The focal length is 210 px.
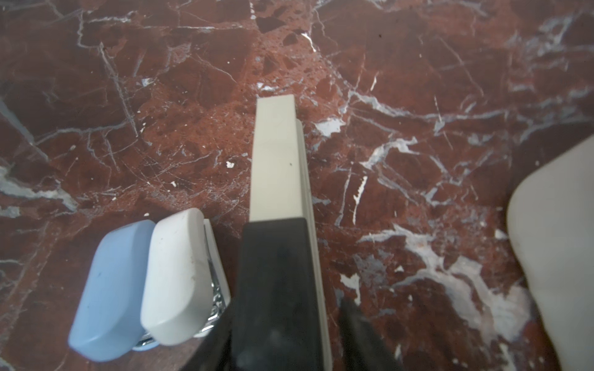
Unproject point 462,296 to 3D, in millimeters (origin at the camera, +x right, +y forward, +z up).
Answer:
(91, 109, -54)

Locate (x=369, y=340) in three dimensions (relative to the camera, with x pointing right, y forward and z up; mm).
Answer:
(25, 66, -45)

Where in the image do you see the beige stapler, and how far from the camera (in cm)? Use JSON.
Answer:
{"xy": [276, 161], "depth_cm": 9.7}

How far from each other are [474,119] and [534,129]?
0.036 metres

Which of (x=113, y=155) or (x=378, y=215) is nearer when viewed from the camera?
(x=378, y=215)

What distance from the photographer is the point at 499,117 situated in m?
0.146

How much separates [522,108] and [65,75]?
0.396 m

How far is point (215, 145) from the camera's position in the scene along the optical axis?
16.0cm

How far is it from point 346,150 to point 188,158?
0.382 ft

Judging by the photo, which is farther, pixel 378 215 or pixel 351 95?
pixel 351 95

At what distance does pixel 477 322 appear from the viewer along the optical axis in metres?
0.105

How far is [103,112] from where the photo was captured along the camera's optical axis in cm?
18.5

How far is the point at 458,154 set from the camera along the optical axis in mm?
139

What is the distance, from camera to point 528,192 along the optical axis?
106mm

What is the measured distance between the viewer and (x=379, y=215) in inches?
5.06

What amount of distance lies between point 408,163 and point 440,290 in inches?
2.84

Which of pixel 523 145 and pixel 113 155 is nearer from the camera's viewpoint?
pixel 523 145

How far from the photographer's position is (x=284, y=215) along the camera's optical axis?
8.0cm
